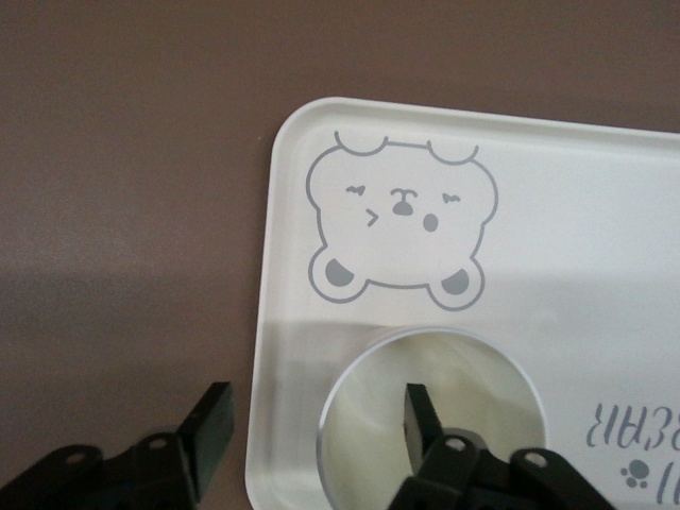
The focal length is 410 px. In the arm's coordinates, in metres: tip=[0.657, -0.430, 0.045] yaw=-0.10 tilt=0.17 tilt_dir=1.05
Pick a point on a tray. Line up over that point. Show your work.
Tray: at (595, 213)
Spot straight below the gripper: (317, 386)
Gap right in the picture ≈ 0.157 m
Gap up in the picture ≈ 0.090 m
Picture right, in the arm's axes = (cos(yaw), sin(yaw)) = (cos(-0.10), sin(-0.10)) = (0.995, -0.100)
Picture up, in the arm's axes = (-sin(yaw), cos(yaw)) = (0.100, 0.995)
Move = gap right × picture right + gap up × picture up = 0.157 × (0.995, -0.100) + 0.090 × (0.100, 0.995) = (0.165, 0.074) m
Target = tip + move = (0.657, -0.430) + (0.165, 0.074) = (0.822, -0.356) m
Length of the move = √(0.165² + 0.074²) = 0.181 m
Already lined up (within 0.02 m)? 0.181 ≥ 0.02, so no
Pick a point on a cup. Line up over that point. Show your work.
Cup: at (362, 424)
Spot straight below the gripper: (317, 386)
Gap right in the picture ≈ 0.023 m
Gap up in the picture ≈ -0.018 m
Picture right, in the arm's axes = (cos(yaw), sin(yaw)) = (cos(-0.10), sin(-0.10)) = (0.995, -0.100)
Picture up, in the arm's axes = (-sin(yaw), cos(yaw)) = (0.100, 0.995)
Move = gap right × picture right + gap up × picture up = 0.023 × (0.995, -0.100) + (-0.018) × (0.100, 0.995) = (0.021, -0.020) m
Target = tip + move = (0.657, -0.430) + (0.021, -0.020) = (0.678, -0.450) m
Length of the move = √(0.021² + (-0.020)²) = 0.029 m
Already lined up (within 0.02 m)? 0.029 ≥ 0.02, so no
